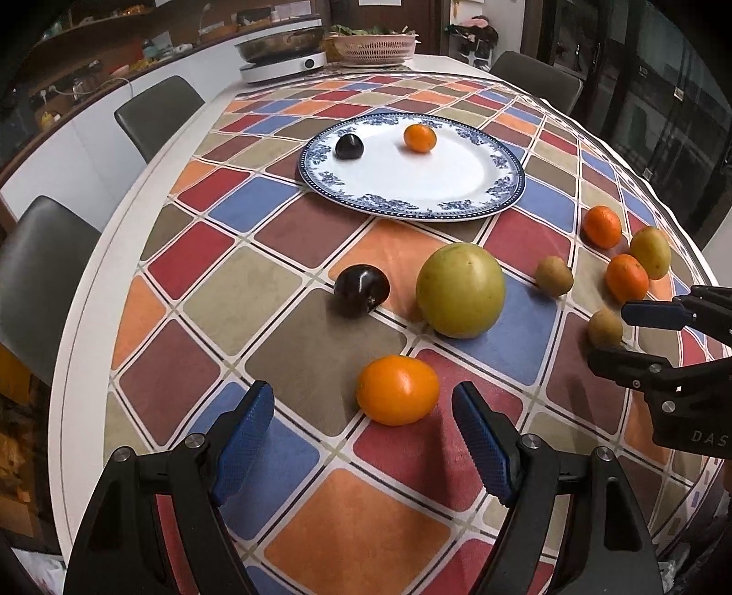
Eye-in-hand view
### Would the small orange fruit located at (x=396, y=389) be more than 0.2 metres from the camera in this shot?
nope

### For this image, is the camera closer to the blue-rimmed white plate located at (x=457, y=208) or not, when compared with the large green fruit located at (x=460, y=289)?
nope

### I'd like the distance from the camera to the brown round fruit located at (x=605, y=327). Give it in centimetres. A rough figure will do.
12 centimetres

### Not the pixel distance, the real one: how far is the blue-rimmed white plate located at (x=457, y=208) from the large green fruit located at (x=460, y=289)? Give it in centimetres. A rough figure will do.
10 centimetres

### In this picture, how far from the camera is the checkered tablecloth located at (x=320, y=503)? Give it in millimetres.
111 millimetres

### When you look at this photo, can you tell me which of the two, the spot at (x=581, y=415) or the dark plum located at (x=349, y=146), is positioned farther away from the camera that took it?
the dark plum located at (x=349, y=146)

